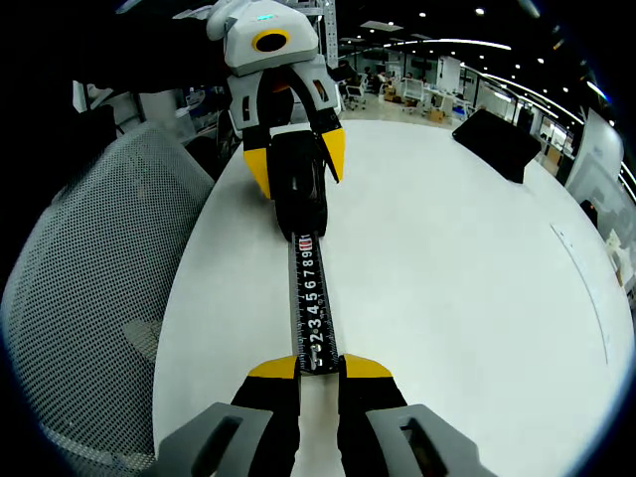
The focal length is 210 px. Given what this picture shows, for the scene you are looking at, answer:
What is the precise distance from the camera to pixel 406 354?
0.126m

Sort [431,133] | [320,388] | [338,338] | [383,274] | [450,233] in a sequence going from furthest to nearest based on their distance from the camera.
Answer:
[431,133]
[450,233]
[383,274]
[338,338]
[320,388]

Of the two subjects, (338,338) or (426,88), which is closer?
(338,338)

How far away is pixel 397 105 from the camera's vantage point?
3170mm

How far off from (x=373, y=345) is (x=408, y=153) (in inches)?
13.41

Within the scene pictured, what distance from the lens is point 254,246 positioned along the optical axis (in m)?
0.199

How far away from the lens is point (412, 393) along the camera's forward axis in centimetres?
10.7

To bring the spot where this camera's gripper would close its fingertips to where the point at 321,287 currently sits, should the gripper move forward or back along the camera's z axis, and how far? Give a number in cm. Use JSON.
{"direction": "forward", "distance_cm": 2.6}

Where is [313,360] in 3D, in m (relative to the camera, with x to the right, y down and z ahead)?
(-0.004, 0.065, 0.115)

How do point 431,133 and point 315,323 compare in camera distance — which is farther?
point 431,133

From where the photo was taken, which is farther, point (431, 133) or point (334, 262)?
point (431, 133)

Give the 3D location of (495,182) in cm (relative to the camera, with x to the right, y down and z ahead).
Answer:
(33.9, -13.5, 28.5)

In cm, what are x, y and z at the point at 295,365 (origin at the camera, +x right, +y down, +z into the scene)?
(-1.2, 5.5, 9.1)

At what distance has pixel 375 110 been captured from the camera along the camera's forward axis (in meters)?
2.955

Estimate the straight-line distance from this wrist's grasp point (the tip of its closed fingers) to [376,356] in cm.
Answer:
3.5

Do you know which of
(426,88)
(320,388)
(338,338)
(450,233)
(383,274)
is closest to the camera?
(320,388)

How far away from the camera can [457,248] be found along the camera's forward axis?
18.4 cm

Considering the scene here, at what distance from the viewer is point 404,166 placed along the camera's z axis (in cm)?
29.5

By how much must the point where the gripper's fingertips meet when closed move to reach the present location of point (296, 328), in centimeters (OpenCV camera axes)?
(-2.1, -0.7, 1.9)

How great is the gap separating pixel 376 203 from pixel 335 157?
8.2cm

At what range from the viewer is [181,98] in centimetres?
176.8

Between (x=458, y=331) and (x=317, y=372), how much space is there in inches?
4.45

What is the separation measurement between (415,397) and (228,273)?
0.598 feet

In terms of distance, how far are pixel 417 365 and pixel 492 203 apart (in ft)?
0.913

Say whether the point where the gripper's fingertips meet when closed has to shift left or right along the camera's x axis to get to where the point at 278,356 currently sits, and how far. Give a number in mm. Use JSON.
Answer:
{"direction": "left", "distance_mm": 33}

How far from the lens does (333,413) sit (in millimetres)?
103

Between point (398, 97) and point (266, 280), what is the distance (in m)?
4.506
